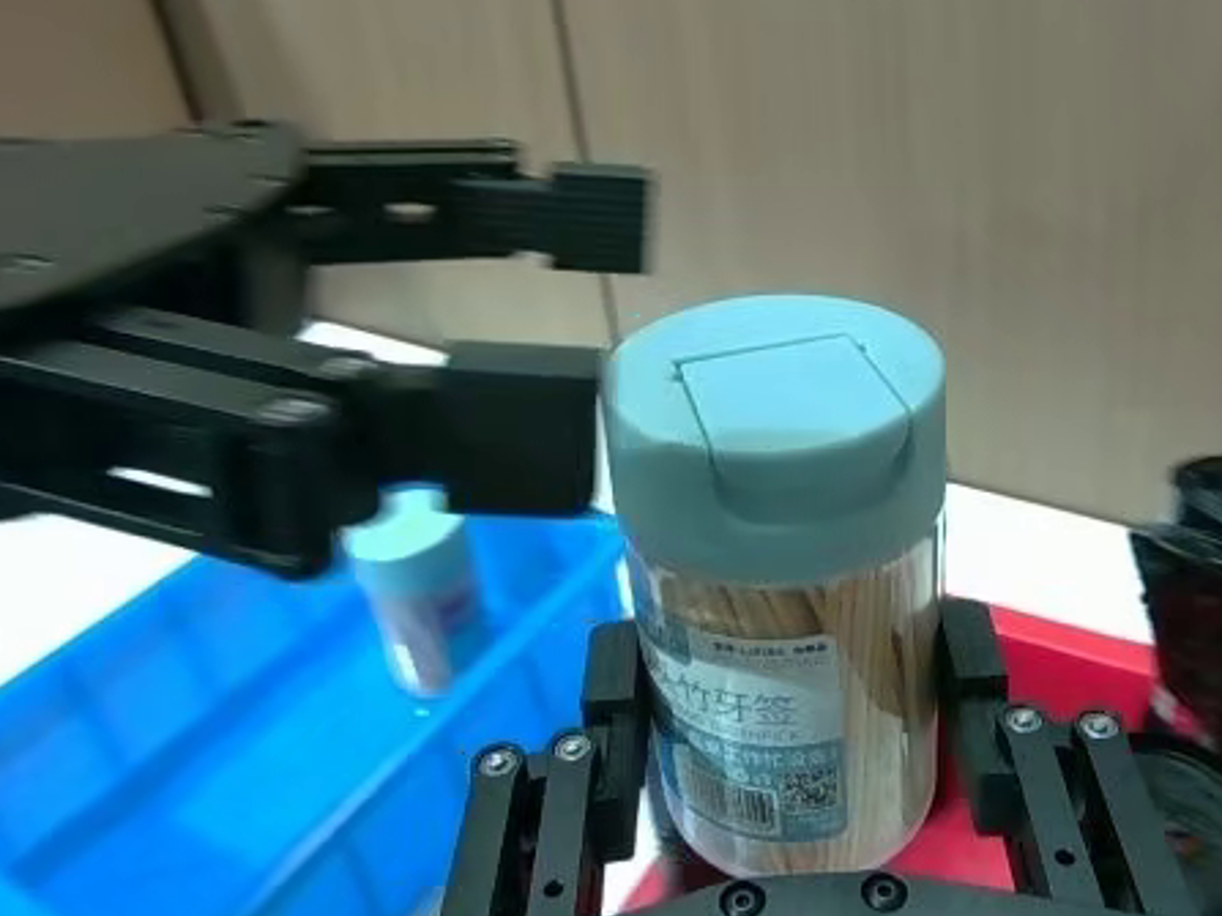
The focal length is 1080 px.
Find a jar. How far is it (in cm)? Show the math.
Position in the image: (775, 419)
Endpoints: (632, 585), (939, 585)
Span in the image = 939 − 632 = 307 px
True span ≈ 4.0 cm
Depth = focal length × true span / span in the image = 1080 × 4.0 / 307 = 14.1 cm
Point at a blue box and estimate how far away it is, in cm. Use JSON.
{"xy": [209, 788], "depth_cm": 44.8}
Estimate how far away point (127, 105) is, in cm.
78.1
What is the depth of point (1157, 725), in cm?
33.4
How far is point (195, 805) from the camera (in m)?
0.440
